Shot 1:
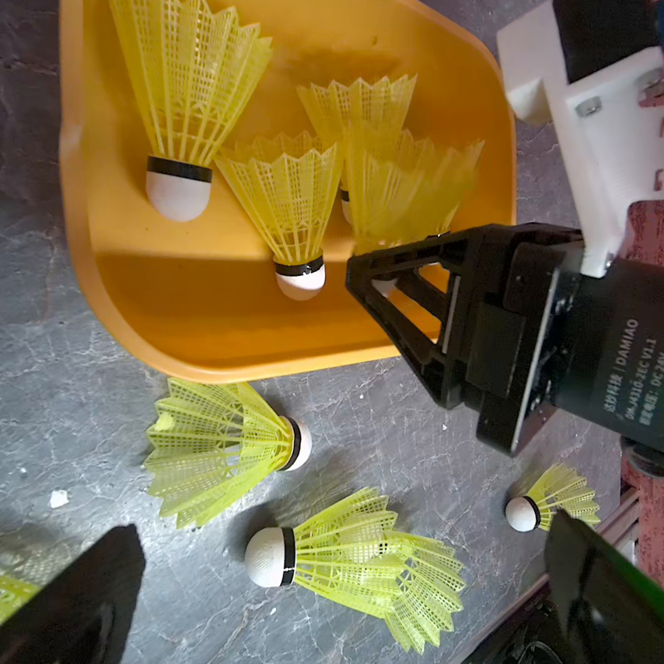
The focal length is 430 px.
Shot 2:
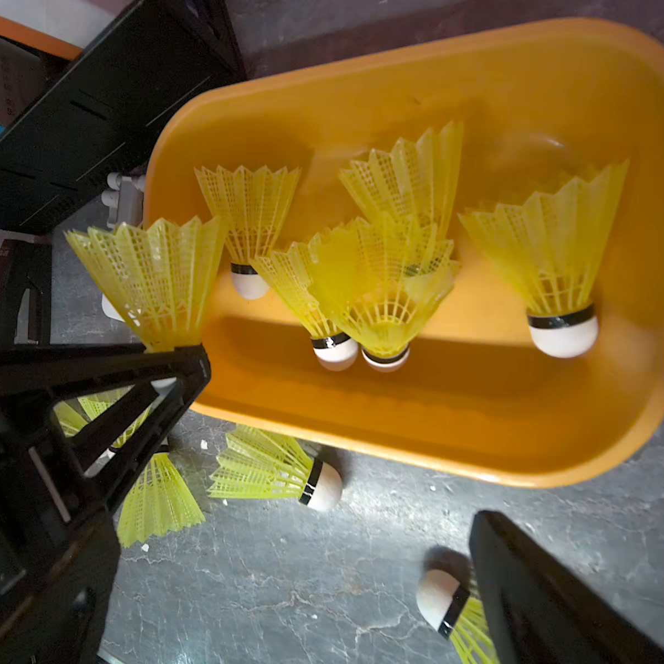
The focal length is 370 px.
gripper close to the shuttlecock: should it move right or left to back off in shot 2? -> left
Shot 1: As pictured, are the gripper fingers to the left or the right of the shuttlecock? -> right
